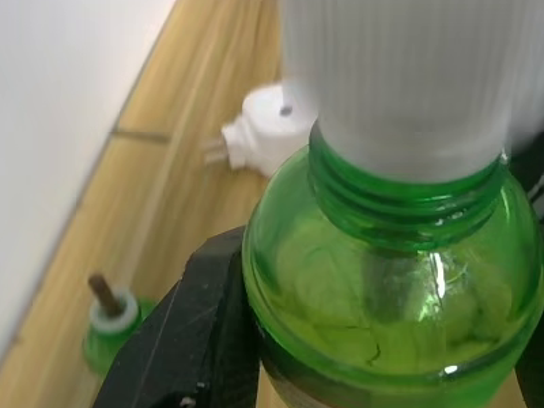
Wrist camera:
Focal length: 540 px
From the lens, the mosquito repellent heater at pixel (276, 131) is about 13.7 inches away.
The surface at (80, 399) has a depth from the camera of 11.0 inches.
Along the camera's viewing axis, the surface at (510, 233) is 2.6 inches out.
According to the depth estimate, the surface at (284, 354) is 2.8 inches from the camera.
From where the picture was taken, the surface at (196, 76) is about 18.3 inches away.
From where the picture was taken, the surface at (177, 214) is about 14.1 inches away.
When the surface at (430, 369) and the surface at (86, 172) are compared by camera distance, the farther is the surface at (86, 172).
